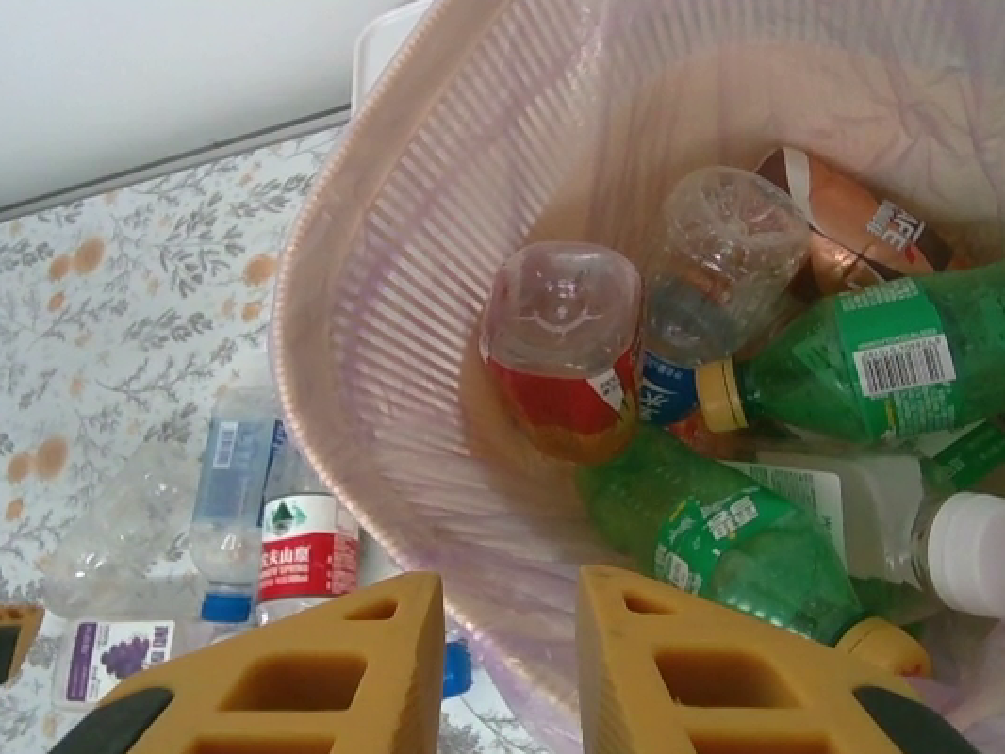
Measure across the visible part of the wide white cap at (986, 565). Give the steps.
Real span: about 3.8 cm
Opposite edges: (978, 613), (999, 498)
Span in the image = sqrt((999 - 978)^2 + (613 - 498)^2) = 117 px
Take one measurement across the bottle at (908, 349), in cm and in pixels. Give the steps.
Real span: about 5.8 cm
Opposite edges: (896, 282), (924, 432)
Span in the image = sqrt((924 - 896)^2 + (432 - 282)^2) = 153 px
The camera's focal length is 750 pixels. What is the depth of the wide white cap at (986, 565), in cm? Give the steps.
Depth = focal length * real span / span in the image = 750 * 3.8 / 117 = 24.4 cm
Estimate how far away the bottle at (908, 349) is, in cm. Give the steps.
Depth = focal length * real span / span in the image = 750 * 5.8 / 153 = 28.4 cm
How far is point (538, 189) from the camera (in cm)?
30.1
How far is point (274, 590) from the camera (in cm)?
45.6
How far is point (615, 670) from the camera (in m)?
0.067
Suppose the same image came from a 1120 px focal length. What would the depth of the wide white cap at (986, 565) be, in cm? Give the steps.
Depth = focal length * real span / span in the image = 1120 * 3.8 / 117 = 36.4 cm
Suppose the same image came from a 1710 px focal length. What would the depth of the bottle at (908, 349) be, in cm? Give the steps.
Depth = focal length * real span / span in the image = 1710 * 5.8 / 153 = 64.8 cm
